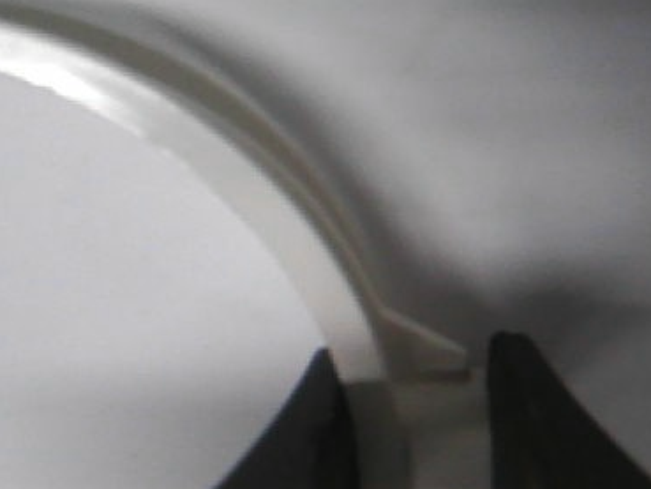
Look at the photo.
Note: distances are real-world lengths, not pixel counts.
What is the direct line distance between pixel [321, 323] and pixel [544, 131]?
approx 4.1 cm

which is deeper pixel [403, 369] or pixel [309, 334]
Probably pixel [309, 334].

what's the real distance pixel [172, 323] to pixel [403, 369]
That's roughly 4.3 cm.

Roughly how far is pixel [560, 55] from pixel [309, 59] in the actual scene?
Close to 3.5 cm.

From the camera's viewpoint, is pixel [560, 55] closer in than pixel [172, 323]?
yes

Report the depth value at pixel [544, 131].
Looks like 11.8 cm.

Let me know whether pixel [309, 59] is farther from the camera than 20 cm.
no

